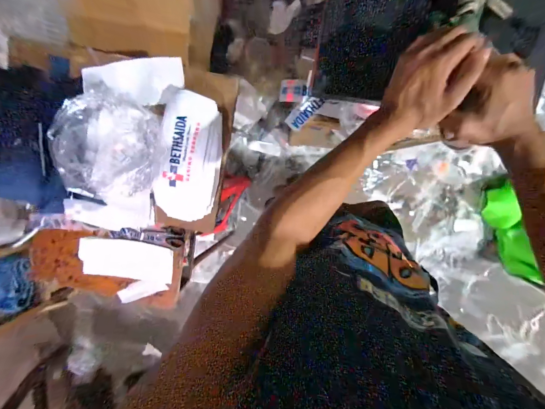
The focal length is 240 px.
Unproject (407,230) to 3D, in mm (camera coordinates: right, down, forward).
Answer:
(732, 142, 1301)

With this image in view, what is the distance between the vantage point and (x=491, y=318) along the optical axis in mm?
1356

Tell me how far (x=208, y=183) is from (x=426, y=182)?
1169 mm

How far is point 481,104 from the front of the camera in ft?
1.031

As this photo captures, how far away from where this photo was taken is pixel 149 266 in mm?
893

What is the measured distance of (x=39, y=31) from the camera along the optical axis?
1212mm

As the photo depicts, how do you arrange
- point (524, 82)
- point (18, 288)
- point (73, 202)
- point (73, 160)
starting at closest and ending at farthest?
point (524, 82) → point (73, 160) → point (73, 202) → point (18, 288)

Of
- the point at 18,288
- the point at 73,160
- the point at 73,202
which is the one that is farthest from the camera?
the point at 18,288

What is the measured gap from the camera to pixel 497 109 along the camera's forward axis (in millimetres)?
309

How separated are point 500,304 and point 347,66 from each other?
1.615 metres

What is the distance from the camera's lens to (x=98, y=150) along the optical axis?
0.552m

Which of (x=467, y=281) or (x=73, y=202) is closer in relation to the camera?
(x=73, y=202)

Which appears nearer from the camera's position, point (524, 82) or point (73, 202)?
point (524, 82)

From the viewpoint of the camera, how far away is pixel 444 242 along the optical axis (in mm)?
1306

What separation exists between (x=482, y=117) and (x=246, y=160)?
3.670ft

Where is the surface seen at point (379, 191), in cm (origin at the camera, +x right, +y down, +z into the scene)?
(57.3, -6.8, 128.8)

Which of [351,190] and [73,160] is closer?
[73,160]

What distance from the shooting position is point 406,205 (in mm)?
1293

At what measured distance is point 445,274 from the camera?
51.46 inches

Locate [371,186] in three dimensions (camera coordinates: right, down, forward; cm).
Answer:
(52.8, -9.7, 128.4)

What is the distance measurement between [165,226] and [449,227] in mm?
1406

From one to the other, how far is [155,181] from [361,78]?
1.710 ft

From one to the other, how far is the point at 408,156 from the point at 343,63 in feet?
3.000
